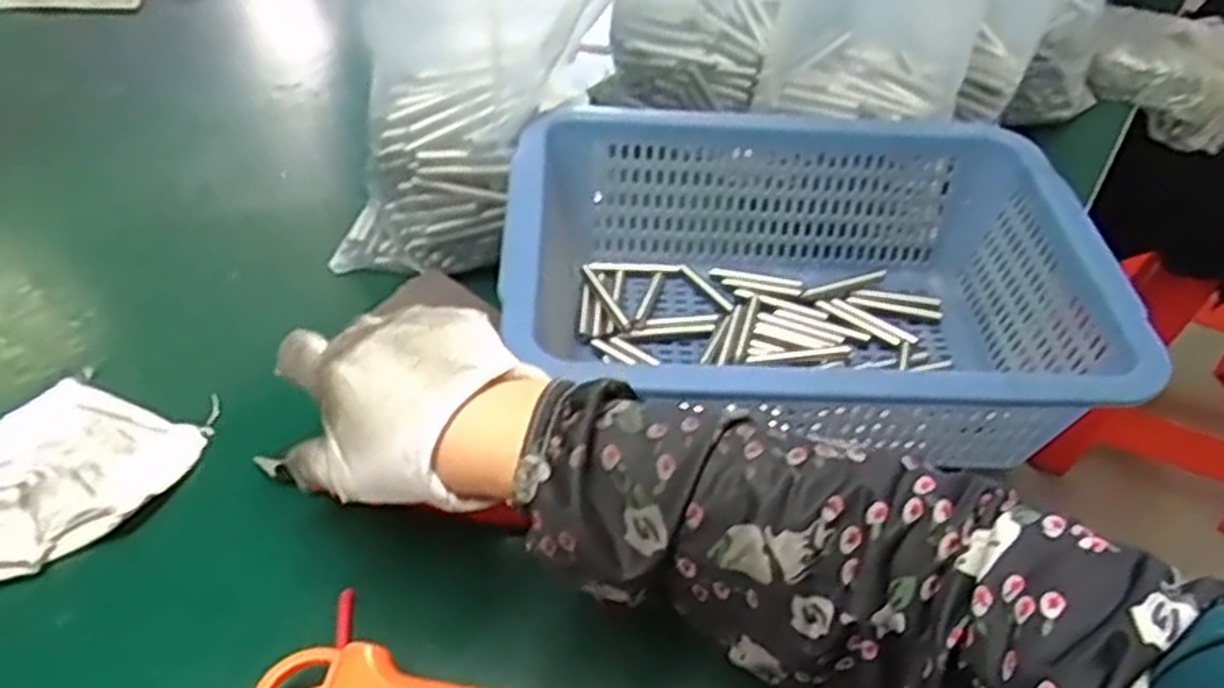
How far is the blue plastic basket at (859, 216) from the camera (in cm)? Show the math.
Endpoints: (500, 316), (1169, 351)
Physical size ≈ 35.6 cm
Size in pixels = sqrt((1169 - 500)^2 + (351 - 316)^2) = 670 px
Focal length ≈ 900 px
Depth = focal length * physical size / size in pixels = 900 * 35.6 / 670 = 47.8 cm
